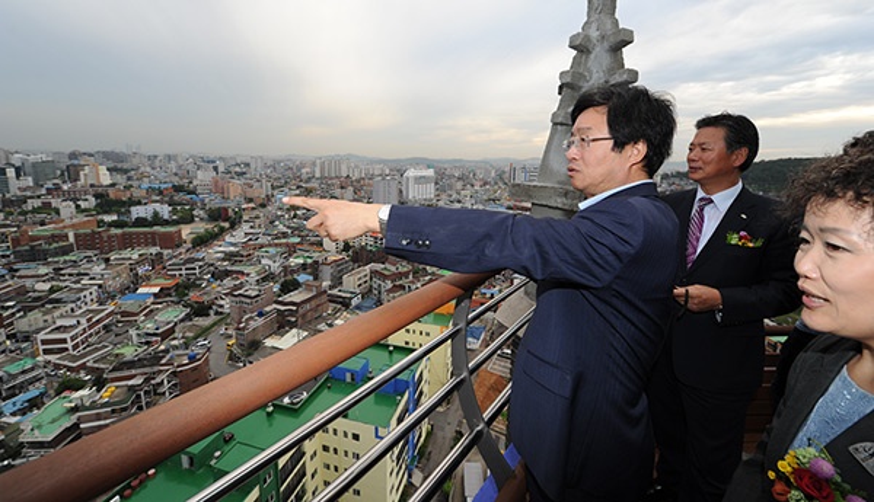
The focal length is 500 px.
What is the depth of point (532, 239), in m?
0.872
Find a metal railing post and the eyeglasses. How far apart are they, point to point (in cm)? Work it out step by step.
Metal railing post: pixel (471, 395), depth ≈ 121.3 cm
Eyeglasses: pixel (581, 140), depth ≈ 111.8 cm
Offset across the image ≈ 64.8 cm
Depth offset = 121.3 - 111.8 = 9.5 cm
Distance = √(offset across the image² + depth offset²) = √(64.8² + 9.5²) = 65.5 cm
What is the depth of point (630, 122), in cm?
107.5
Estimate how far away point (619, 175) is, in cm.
108.0
